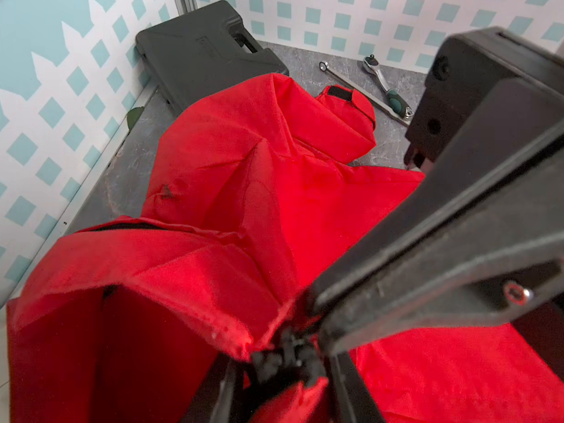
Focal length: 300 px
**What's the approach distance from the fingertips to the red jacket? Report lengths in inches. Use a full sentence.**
In the pointing direction, the distance still to close between the jaws and the red jacket is 5.8 inches.

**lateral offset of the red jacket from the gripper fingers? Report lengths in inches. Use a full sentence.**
The side offset from the fingertips to the red jacket works out to 7.5 inches to the right.

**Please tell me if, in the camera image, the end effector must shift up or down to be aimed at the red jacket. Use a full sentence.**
In the gripper's camera frame, the direction toward the red jacket is down.

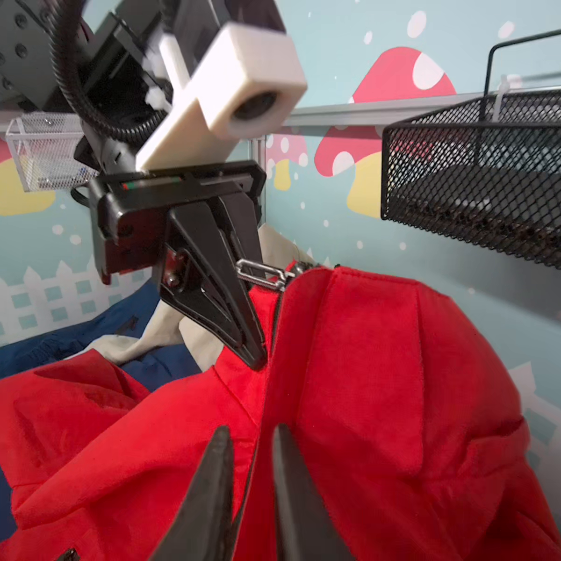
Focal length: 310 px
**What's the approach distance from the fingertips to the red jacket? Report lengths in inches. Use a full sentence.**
In the pointing direction, the distance still to close between the jaws and the red jacket is 0.8 inches.

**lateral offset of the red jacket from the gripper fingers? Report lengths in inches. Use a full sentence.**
The side offset from the fingertips to the red jacket works out to 1.8 inches to the right.

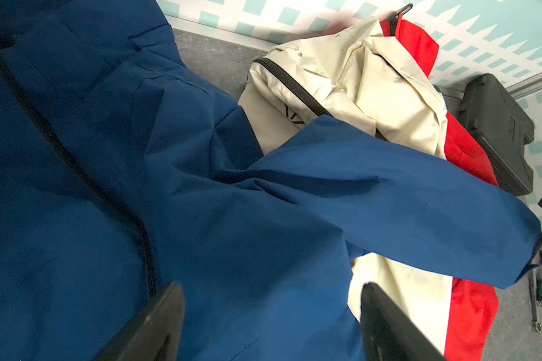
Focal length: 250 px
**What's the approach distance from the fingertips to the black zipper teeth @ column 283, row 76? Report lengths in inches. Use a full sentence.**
In the pointing direction, the distance still to close between the jaws and the black zipper teeth @ column 283, row 76 is 9.8 inches.

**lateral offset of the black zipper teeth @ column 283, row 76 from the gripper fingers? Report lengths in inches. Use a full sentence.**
The side offset from the fingertips to the black zipper teeth @ column 283, row 76 works out to 0.6 inches to the right.

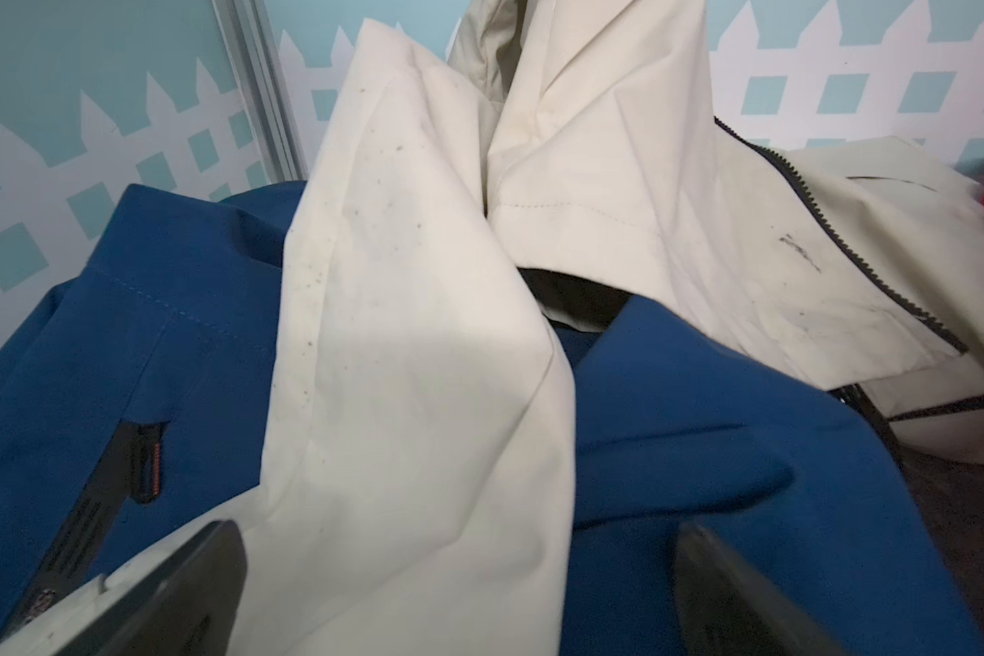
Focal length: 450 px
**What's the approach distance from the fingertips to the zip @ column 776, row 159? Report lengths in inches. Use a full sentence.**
In the pointing direction, the distance still to close between the jaws and the zip @ column 776, row 159 is 8.5 inches.

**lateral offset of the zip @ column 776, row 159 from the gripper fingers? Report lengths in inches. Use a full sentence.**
The side offset from the fingertips to the zip @ column 776, row 159 works out to 7.6 inches to the right.

